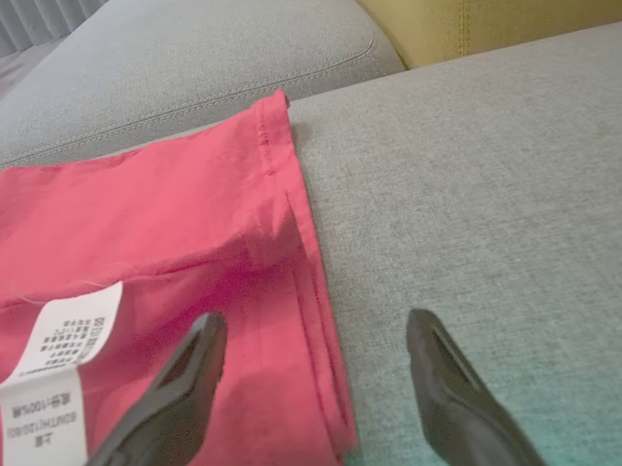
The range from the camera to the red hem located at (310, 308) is thirteen centimetres.
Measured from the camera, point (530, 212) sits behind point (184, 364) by six centimetres.
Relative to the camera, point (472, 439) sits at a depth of seven centimetres.
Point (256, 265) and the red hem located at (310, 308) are two centimetres apart.
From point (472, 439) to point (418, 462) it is three centimetres.
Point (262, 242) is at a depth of fourteen centimetres.
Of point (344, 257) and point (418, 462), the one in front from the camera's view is point (418, 462).
